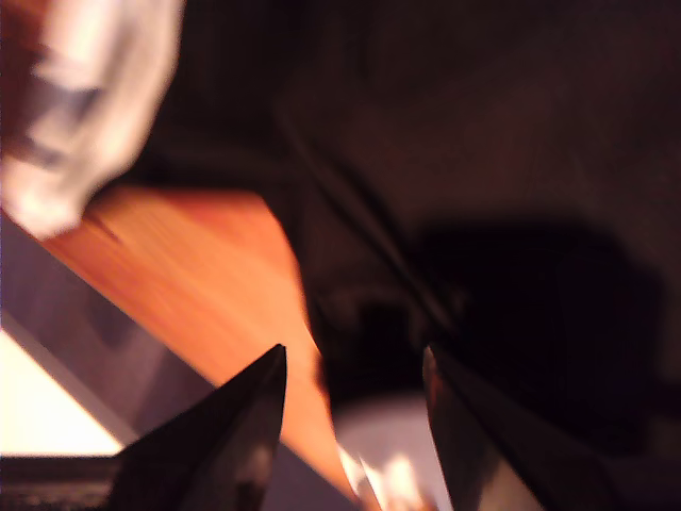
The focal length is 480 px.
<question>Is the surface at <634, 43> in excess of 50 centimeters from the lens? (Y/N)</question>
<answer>N</answer>
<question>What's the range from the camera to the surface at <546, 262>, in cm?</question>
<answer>roughly 23.7 centimeters</answer>
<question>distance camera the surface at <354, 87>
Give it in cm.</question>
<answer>roughly 28.0 centimeters</answer>
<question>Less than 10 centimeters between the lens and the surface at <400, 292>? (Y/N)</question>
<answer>N</answer>
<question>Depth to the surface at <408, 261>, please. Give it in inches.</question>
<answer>roughly 10.4 inches</answer>
